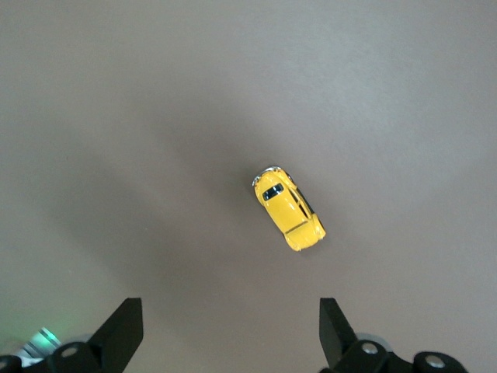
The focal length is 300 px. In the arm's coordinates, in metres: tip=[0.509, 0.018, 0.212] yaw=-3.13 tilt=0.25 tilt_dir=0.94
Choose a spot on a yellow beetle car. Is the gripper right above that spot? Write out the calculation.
Yellow beetle car: at (287, 207)
Going straight down, the gripper lands at: (267, 196)
Gap right in the picture ≈ 0.024 m
Gap up in the picture ≈ -0.010 m
Picture right, in the arm's axes = (cos(yaw), sin(yaw)) = (cos(-3.13), sin(-3.13)) = (-1.000, -0.012)
Picture up, in the arm's axes = (-sin(yaw), cos(yaw)) = (0.012, -1.000)
Move = gap right * picture right + gap up * picture up = 0.024 * (-1.000, -0.012) + (-0.010) * (0.012, -1.000) = (-0.024, 0.010) m
New position = tip + move = (0.509, 0.018) + (-0.024, 0.010) = (0.485, 0.028) m
Distance to move = sqrt((-0.024)^2 + 0.010^2) = 0.026 m
Lined up (within 0.02 m)? 0.026 >= 0.02, so no
